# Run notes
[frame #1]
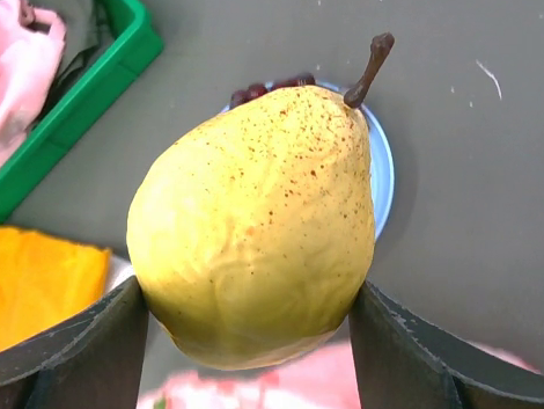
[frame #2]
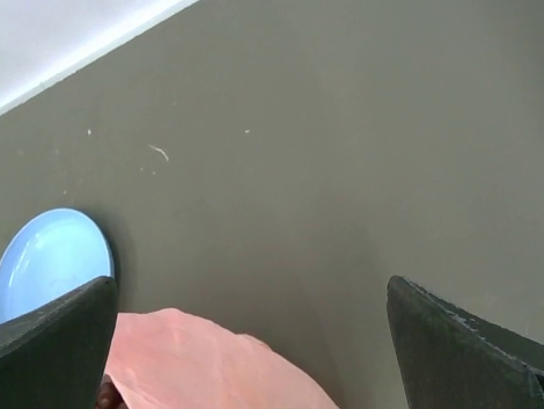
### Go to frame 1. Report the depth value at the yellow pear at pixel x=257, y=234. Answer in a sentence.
The yellow pear at pixel x=257, y=234 appears at a camera distance of 108 millimetres.

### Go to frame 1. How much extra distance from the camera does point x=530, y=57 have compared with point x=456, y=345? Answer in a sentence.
The depth offset of point x=530, y=57 relative to point x=456, y=345 is 304 millimetres.

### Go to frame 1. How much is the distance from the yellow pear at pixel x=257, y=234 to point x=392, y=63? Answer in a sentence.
The segment joining the yellow pear at pixel x=257, y=234 and point x=392, y=63 has a length of 375 millimetres.

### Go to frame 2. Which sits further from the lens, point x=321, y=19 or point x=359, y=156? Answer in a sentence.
Checking point x=359, y=156 against point x=321, y=19, the farther from the camera turns out to be point x=321, y=19.

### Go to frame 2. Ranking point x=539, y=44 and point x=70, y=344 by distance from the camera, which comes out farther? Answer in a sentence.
Comparing point x=539, y=44 with point x=70, y=344, the object at greater depth is point x=539, y=44.

